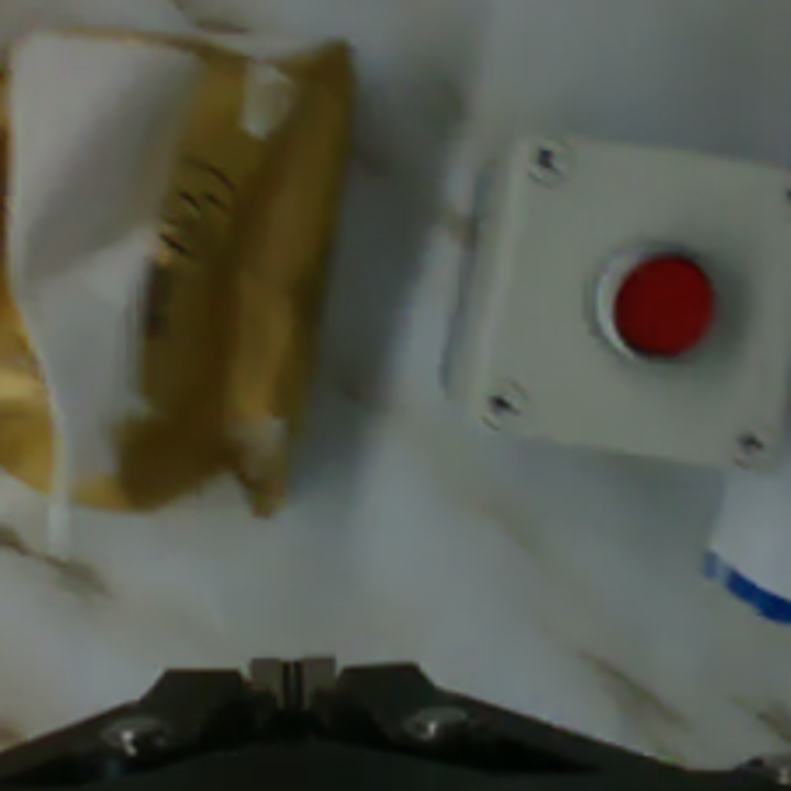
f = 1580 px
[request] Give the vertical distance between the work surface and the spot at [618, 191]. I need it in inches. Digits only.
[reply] 3.3
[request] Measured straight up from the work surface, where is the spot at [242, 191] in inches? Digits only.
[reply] 2.4
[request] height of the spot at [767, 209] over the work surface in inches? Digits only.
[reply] 3.3
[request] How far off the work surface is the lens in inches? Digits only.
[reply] 17.8
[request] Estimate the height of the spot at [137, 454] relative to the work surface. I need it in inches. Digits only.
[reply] 2.3
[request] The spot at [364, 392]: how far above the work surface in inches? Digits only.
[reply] 0.0
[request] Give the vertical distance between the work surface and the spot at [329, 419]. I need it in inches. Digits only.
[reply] 0.0
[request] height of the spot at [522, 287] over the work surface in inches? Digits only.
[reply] 3.3
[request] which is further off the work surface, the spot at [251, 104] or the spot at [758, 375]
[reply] spot at [758, 375]
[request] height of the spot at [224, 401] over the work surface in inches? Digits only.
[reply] 1.4
